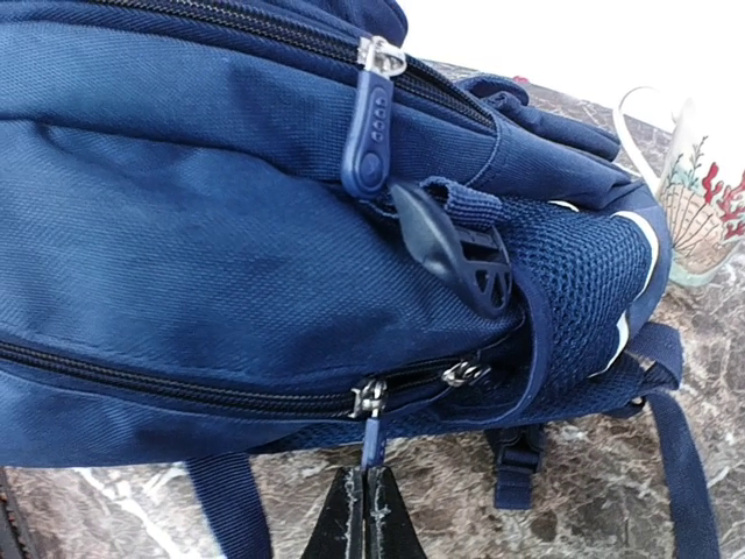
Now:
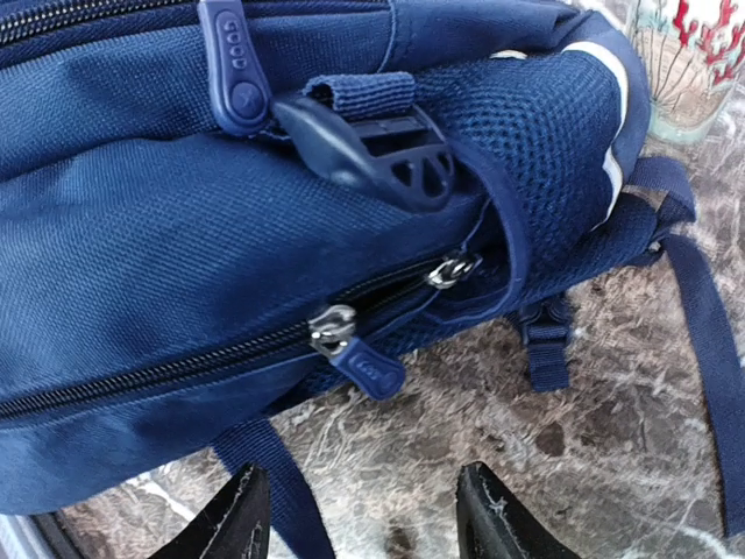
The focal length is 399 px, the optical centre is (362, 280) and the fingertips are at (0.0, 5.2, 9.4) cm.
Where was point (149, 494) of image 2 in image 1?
[125, 511]
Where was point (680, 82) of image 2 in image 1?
[699, 232]
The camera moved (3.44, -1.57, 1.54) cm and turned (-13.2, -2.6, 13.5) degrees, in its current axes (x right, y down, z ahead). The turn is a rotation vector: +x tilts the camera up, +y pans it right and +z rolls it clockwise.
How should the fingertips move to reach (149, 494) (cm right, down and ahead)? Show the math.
Match in image 1: (125, 511)
Lens distortion: too large to triangulate
Estimated depth ≈ 21.4 cm
Right of the camera ≈ -14.2 cm
Down from the camera ≈ 14.3 cm
Offset = (right, down, depth) − fingertips = (-14.2, 14.3, 21.4) − (0.0, 5.2, 9.4) = (-14.2, 9.1, 12.0) cm
Would the fingertips close on that exact spot? no
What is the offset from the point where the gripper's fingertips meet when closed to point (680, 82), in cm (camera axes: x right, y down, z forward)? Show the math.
Match in image 1: (699, 232)
Lens distortion: too large to triangulate
Estimated depth ≈ 15.9 cm
Right of the camera ≈ 18.4 cm
Down from the camera ≈ -11.4 cm
Offset = (right, down, depth) − fingertips = (18.4, -11.4, 15.9) − (0.0, 5.2, 9.4) = (18.4, -16.6, 6.5) cm
Would the fingertips close on that exact spot? no
